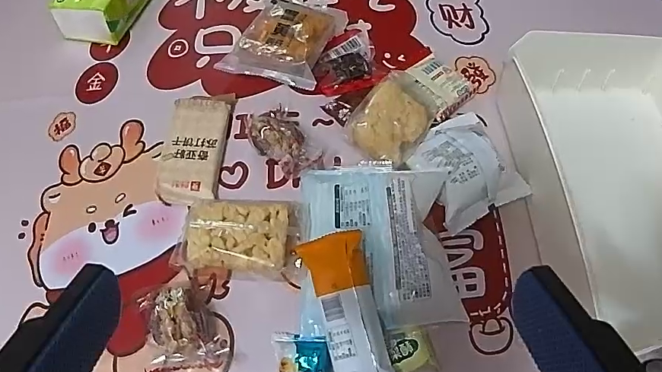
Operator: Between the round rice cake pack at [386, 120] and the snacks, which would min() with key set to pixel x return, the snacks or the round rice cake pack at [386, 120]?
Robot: the snacks
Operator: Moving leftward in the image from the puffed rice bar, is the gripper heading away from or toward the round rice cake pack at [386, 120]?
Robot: away from
